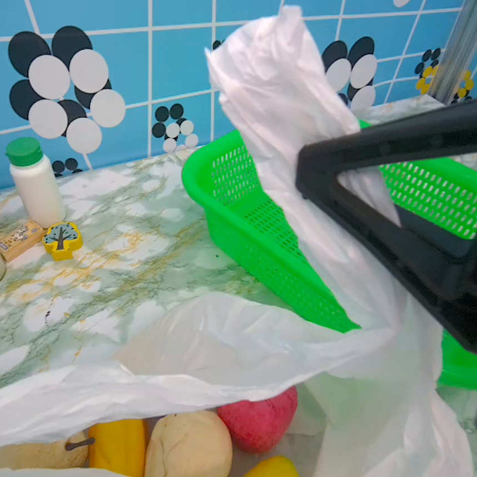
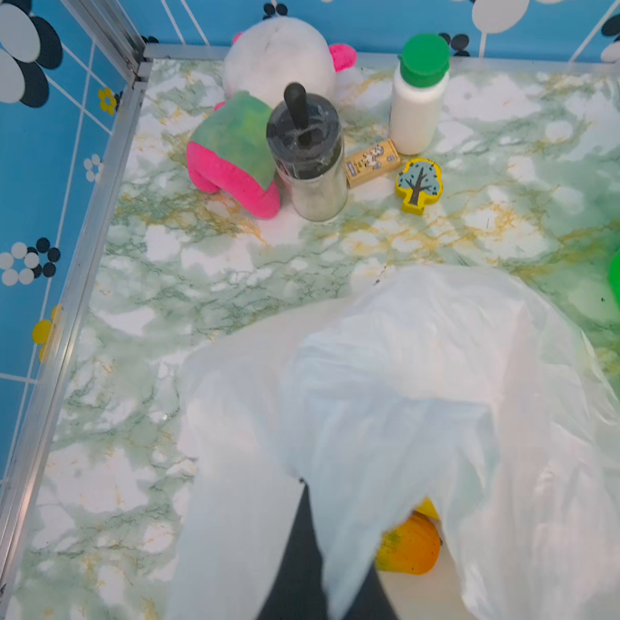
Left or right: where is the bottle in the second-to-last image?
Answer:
left
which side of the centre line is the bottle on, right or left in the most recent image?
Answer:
right
